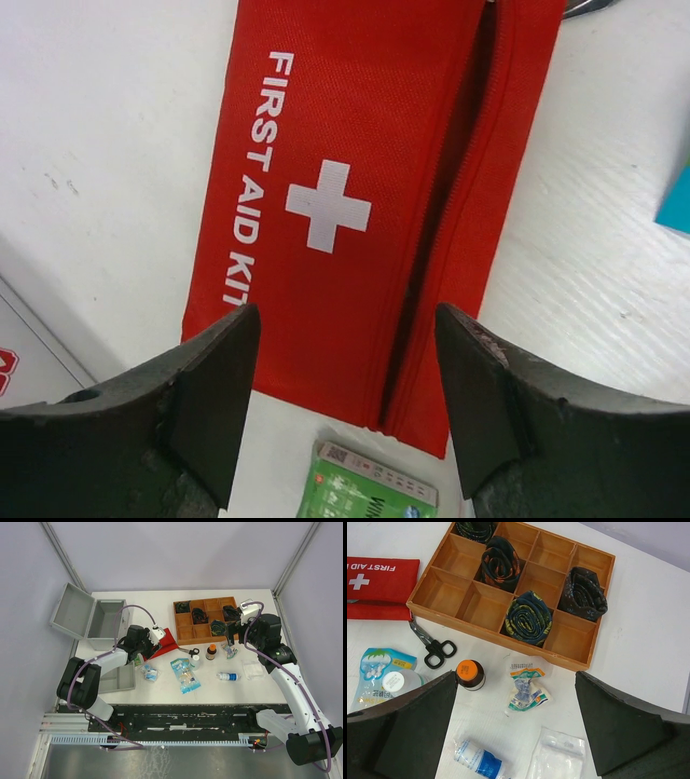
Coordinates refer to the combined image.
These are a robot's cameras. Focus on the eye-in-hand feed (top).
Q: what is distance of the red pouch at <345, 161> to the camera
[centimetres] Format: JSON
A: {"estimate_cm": 16.3}
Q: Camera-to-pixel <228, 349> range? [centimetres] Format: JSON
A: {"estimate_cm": 11.0}
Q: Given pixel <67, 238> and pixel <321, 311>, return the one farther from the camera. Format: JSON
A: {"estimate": "pixel <67, 238>"}
